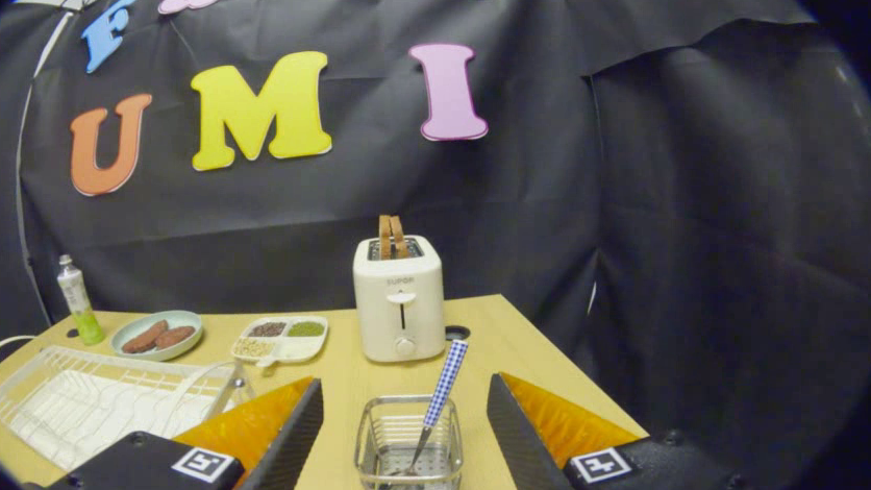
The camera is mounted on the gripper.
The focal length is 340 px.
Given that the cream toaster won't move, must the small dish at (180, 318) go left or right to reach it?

right

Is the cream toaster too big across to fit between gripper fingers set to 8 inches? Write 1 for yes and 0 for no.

0

